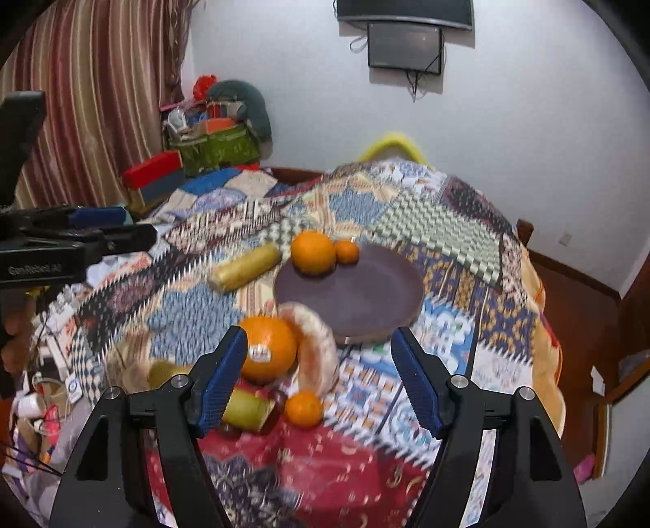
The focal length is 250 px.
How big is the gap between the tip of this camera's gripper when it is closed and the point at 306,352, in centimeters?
11.0

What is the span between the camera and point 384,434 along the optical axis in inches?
7.17

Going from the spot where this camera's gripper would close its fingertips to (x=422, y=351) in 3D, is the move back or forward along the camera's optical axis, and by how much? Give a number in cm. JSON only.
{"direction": "back", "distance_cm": 3.9}

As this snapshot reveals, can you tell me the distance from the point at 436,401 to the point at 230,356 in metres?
0.078

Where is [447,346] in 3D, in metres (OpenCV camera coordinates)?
(0.147, 0.087, 0.249)

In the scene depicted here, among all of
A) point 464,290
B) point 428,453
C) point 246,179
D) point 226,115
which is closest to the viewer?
point 428,453

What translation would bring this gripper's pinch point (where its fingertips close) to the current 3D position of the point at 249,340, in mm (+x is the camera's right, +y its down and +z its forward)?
(-62, 27, 85)

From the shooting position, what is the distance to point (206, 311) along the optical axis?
0.296m

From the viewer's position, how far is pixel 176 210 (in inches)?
32.17

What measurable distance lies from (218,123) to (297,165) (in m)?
0.635

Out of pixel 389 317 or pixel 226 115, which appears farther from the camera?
pixel 226 115

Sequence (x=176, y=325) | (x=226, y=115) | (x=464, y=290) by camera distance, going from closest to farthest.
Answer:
(x=176, y=325) → (x=464, y=290) → (x=226, y=115)

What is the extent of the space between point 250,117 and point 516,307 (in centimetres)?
175.4

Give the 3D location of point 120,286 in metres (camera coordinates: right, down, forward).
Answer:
(-0.342, 0.030, 0.340)

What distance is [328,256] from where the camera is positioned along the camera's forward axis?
339mm

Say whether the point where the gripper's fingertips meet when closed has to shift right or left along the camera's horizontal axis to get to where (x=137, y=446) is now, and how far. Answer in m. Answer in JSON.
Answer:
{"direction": "left", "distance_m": 0.062}

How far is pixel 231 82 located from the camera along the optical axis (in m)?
1.286

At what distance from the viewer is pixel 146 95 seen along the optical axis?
1.145 meters

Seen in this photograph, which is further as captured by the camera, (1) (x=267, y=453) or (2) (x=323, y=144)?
(2) (x=323, y=144)

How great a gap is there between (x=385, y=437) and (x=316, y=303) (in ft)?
0.590

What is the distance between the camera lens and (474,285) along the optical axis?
32.4 centimetres

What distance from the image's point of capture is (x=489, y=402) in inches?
2.42

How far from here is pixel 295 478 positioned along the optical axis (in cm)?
14.9

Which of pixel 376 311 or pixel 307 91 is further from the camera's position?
pixel 307 91

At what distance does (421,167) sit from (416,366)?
675 mm

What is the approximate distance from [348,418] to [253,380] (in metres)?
0.098

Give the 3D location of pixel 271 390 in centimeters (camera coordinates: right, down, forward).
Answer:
(-4.4, 11.5, 21.7)
